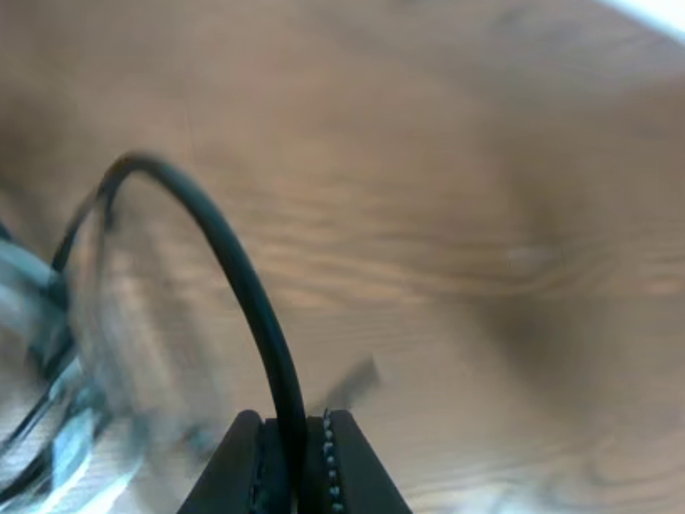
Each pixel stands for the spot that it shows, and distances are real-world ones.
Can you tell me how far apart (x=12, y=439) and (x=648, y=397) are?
70.9cm

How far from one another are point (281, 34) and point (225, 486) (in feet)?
1.226

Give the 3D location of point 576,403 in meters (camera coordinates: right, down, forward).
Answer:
(0.252, 0.159, 0.613)

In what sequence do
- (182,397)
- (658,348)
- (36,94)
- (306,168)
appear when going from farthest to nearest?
(658,348), (306,168), (182,397), (36,94)

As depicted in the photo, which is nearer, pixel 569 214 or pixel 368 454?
pixel 368 454

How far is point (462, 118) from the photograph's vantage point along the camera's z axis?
0.506m

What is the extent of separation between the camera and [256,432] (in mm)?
82

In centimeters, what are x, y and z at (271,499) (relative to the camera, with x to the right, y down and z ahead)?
(-1.0, 3.3, 7.3)

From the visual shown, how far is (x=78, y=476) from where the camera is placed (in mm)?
299

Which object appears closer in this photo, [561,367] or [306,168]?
[306,168]

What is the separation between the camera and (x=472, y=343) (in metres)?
0.508

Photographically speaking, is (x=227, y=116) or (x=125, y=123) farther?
(x=227, y=116)

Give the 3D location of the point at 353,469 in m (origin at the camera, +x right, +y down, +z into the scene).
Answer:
(0.001, 0.028, 0.073)

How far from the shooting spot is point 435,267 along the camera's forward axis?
1.576ft

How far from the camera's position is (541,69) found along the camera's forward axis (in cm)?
58.3

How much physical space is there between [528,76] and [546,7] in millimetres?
88

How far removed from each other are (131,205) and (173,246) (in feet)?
0.118

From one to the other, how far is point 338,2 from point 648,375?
1.944 ft

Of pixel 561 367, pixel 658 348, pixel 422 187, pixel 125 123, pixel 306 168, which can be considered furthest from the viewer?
pixel 658 348

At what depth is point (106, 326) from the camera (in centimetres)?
31.0

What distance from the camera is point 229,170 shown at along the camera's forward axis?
0.360m

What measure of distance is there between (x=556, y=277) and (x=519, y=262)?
0.213 ft

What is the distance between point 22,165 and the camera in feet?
0.928
